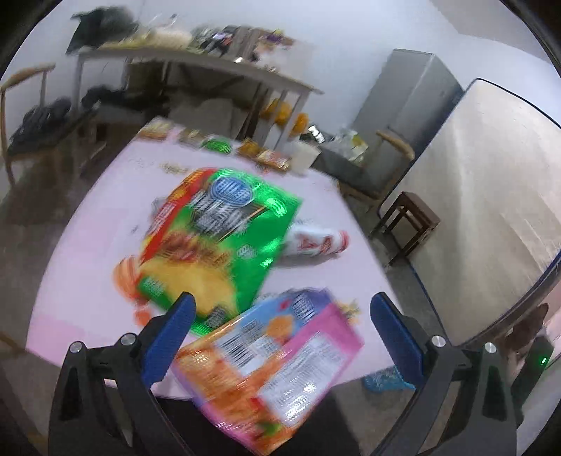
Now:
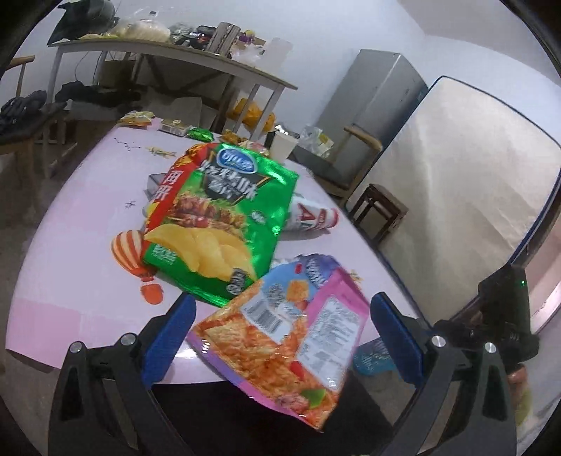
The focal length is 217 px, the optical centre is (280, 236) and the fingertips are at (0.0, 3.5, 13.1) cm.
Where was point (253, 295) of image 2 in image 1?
[229, 331]
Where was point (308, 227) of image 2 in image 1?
[309, 255]
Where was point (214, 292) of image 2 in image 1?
[196, 323]
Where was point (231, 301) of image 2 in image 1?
[209, 333]
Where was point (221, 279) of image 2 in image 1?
[201, 314]
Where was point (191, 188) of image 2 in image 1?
[181, 223]
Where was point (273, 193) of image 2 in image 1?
[266, 225]
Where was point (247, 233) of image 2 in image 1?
[233, 270]
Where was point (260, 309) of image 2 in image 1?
[234, 344]
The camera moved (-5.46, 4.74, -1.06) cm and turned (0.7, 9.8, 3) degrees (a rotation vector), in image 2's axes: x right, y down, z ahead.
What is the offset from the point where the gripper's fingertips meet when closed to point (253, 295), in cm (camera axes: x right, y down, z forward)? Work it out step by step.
Same point in image 1: (229, 331)
Lens distortion: small
Without the rotation = (229, 331) rotated by (-0.7, -9.8, -3) degrees = (193, 343)
Disparity in x = 193 - 253 = -60 px
Pixels from centre = 193 - 280 = -87 px
Depth = (focal length * move right - pixels from centre * move ahead) / disparity = (217 * (-5.46) - (-87) * (-1.06)) / (-60) = (-1184.82 - 92.22) / (-60) = -1277.04 / (-60) = 21.3 cm
Right of the camera: about -2.7 cm
Down from the camera: about 5.9 cm
Offset = (right, down, depth) - fingertips = (-2.7, 5.9, 21.3) - (0.0, 3.5, 13.1) = (-2.7, 2.4, 8.2) cm
Is that point where the fingertips would close? no
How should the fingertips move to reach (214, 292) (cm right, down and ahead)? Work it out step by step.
Same point in image 1: (196, 323)
Lens distortion: too large to triangulate
Estimated depth: about 19.8 cm
Right of the camera: about -6.4 cm
Down from the camera: about 5.3 cm
Offset = (right, down, depth) - fingertips = (-6.4, 5.3, 19.8) - (0.0, 3.5, 13.1) = (-6.4, 1.8, 6.7) cm
Is that point where the fingertips would close? no
